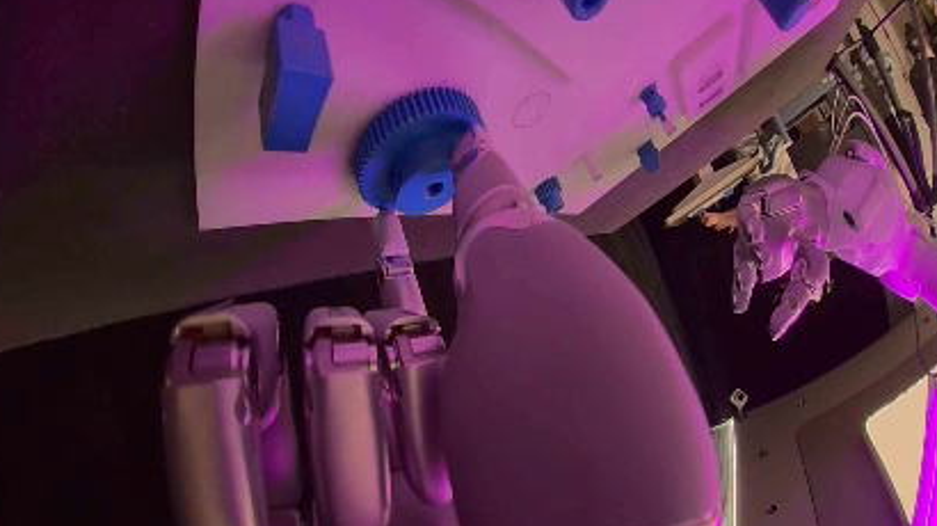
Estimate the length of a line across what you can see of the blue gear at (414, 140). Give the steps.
Physical span ≈ 5.2 cm
Endpoints: (386, 212), (437, 87)
Span in pixels = √((437 - 386)² + (212 - 87)²) = 135 px
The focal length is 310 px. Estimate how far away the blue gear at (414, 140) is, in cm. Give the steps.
Depth = focal length · physical span / span in pixels = 310 · 5.2 / 135 = 11.9 cm
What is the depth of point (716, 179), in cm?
126.4
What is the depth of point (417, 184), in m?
0.12
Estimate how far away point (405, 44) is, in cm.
8.8
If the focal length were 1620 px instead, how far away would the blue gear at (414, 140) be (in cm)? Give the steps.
Depth = focal length · physical span / span in pixels = 1620 · 5.2 / 135 = 62.4 cm
